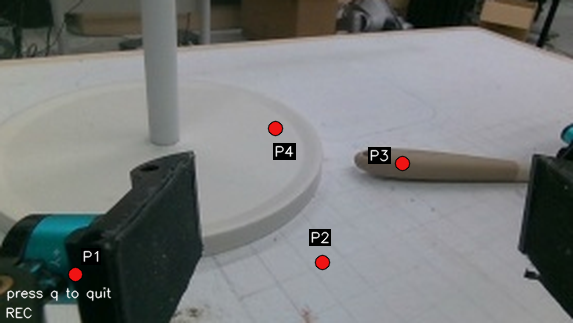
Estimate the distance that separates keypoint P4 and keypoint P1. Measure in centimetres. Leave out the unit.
26.2
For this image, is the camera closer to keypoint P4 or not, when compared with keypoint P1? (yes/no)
no
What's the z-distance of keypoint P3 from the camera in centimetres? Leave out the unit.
29.3
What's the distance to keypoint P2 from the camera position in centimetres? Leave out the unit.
22.7
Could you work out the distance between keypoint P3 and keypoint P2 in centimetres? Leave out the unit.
10.1
